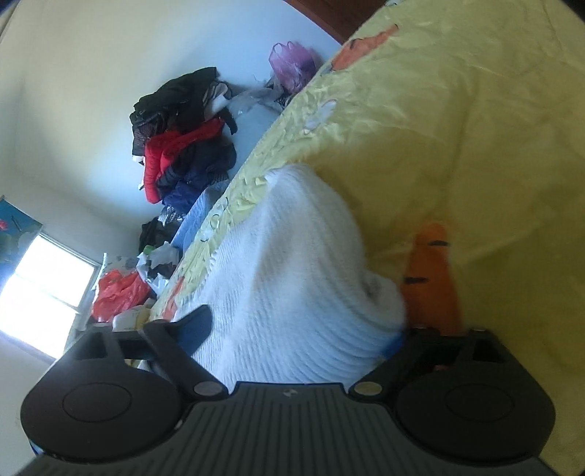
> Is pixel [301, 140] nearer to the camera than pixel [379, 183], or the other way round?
Pixel [379, 183]
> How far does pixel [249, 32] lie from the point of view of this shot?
1480mm
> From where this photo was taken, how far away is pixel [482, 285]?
94mm
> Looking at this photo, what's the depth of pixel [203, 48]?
1522mm
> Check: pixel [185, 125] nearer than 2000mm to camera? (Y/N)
Y
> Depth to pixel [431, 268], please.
122mm
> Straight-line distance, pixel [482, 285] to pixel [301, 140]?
295mm
